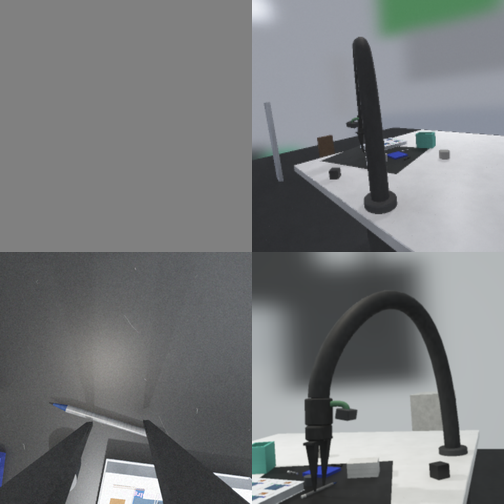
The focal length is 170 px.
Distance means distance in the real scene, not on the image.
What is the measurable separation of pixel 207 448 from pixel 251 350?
0.353 feet

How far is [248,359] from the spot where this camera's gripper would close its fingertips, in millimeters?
139

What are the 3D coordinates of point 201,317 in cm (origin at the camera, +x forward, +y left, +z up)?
(15.7, -6.8, 5.5)

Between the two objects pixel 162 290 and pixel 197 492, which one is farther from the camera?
pixel 162 290

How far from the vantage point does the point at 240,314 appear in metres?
0.159

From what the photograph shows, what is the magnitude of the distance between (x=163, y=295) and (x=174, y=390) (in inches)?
3.42

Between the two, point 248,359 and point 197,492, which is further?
point 248,359

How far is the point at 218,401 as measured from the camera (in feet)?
0.571

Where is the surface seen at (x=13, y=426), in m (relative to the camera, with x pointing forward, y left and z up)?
(0.165, 0.106, -0.046)

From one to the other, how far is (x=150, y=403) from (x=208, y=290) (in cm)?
11.4

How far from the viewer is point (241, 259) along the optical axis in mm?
150

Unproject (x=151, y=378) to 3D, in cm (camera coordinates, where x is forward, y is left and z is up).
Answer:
(16.5, -2.4, -0.1)

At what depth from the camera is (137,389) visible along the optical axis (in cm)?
16.6

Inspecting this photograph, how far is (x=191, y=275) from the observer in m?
0.149

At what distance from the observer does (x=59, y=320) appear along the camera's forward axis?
0.490 feet

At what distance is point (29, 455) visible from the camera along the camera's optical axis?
17.1cm

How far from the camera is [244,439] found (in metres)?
0.185

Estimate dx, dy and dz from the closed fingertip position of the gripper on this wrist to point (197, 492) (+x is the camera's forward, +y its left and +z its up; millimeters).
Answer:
(-92, -36, -4)

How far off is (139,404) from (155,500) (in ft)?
0.309

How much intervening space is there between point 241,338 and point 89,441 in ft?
0.578

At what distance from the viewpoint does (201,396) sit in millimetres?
172
